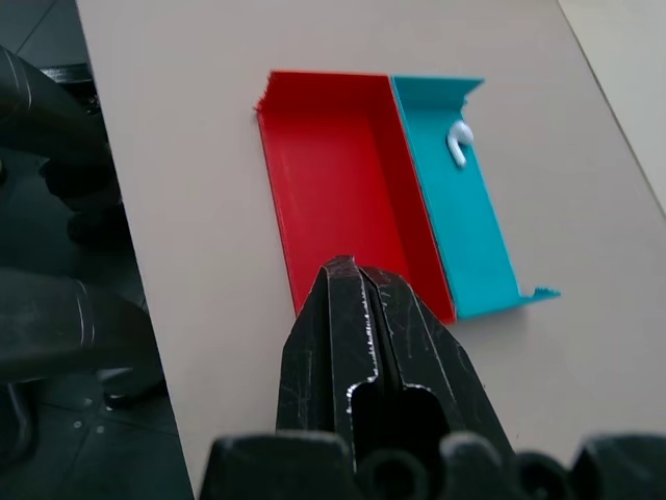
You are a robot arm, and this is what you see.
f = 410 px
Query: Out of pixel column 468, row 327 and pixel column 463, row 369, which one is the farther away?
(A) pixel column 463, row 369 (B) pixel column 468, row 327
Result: (B)
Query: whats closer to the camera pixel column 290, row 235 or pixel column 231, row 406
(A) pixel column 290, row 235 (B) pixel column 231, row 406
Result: (B)
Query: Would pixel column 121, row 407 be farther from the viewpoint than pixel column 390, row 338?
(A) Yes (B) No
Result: (A)
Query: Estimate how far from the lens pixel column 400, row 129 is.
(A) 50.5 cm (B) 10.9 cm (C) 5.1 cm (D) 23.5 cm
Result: (D)
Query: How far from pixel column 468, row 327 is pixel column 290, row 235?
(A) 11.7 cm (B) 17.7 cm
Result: (A)
